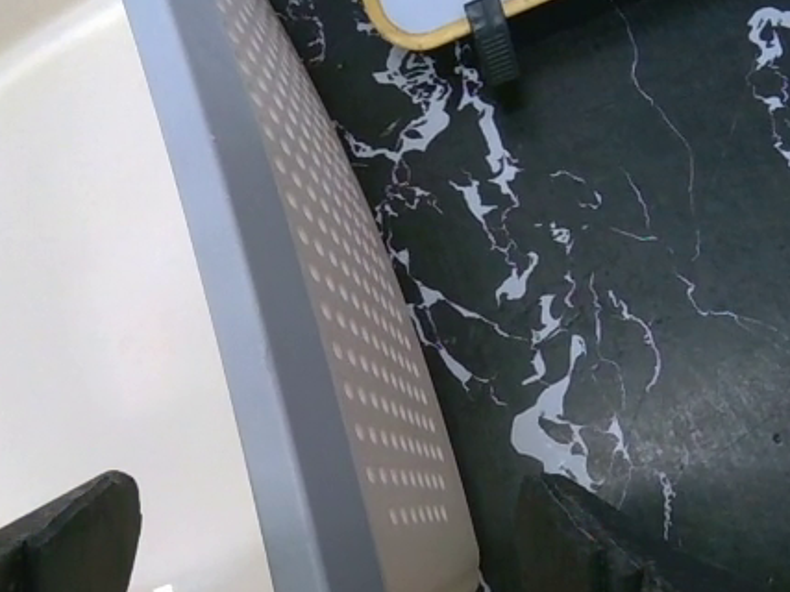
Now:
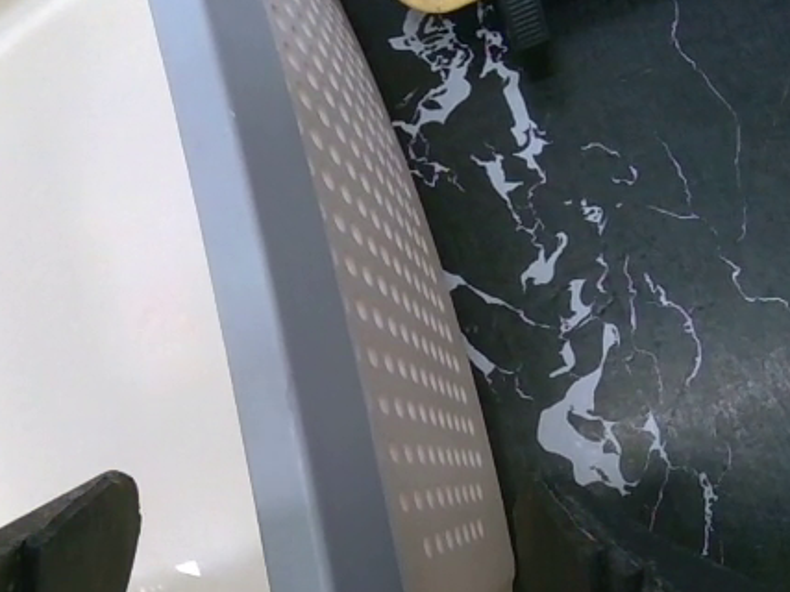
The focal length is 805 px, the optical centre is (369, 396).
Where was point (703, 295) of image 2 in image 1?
[661, 309]
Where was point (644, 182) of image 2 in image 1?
[607, 206]
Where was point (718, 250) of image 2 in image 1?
[674, 269]
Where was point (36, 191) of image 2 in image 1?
[37, 210]
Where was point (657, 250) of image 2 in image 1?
[619, 268]
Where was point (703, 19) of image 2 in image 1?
[660, 60]
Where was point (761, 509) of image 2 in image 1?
[715, 505]
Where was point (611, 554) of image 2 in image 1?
on the gripper
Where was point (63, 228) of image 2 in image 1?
[64, 245]
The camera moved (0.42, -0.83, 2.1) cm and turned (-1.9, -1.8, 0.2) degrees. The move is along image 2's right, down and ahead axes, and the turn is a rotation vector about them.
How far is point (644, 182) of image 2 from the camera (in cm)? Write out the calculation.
Match in image 1: (607, 206)
Lens distortion: small
Corrected for the turn = (607, 206) rotated by (1.9, 1.8, -0.2) degrees = (636, 175)
Parallax in x = 636 - 644 = -8 px, too small to triangulate
Estimated depth ≈ 28.0 cm
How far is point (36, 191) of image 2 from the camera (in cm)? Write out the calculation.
Match in image 1: (37, 210)
Lens distortion: small
Corrected for the turn = (37, 210) rotated by (1.9, 1.8, -0.2) degrees = (63, 185)
Parallax in x = 63 - 36 = 27 px
Pixels from centre = 63 - 369 = -306 px
Depth = (focal length · move right - pixels from centre · move ahead) / parallax = (805 · 0.42 - (-306) · 2.1) / 27 = (338.1 - (-642.6)) / 27 = 980.7 / 27 = 36.3 cm
